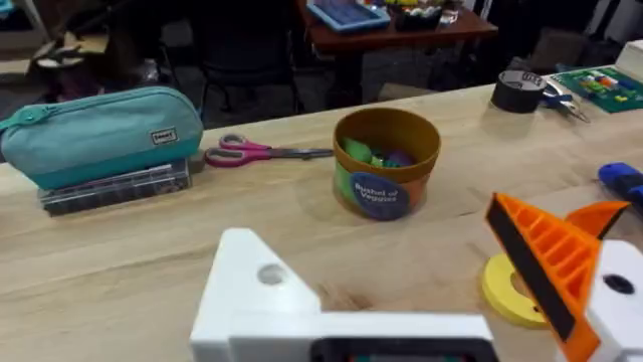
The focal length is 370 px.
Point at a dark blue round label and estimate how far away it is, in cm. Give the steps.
Pixel: (379, 193)
Edges: (353, 196), (409, 196)
Size in pixels = 409 - 353 = 56 px
Actual size ≈ 7.1 cm
Depth = focal length * actual size / size in pixels = 370 * 7.1 / 56 = 46.9 cm
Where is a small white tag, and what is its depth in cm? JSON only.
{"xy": [164, 136], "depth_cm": 54.6}
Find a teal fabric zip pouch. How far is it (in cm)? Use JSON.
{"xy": [98, 133], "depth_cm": 51.5}
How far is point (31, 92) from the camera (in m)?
3.08
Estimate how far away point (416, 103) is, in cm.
74.4
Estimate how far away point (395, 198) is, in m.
0.46
